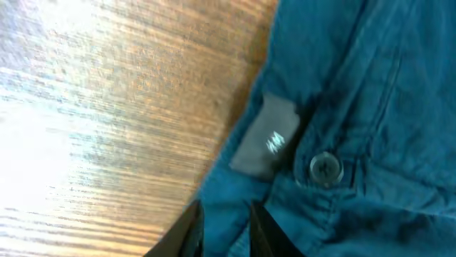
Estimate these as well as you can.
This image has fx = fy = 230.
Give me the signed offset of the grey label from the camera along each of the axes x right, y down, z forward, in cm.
(2.0, 0.3, 11.7)
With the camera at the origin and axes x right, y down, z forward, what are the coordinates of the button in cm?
(5.4, 2.2, 12.9)
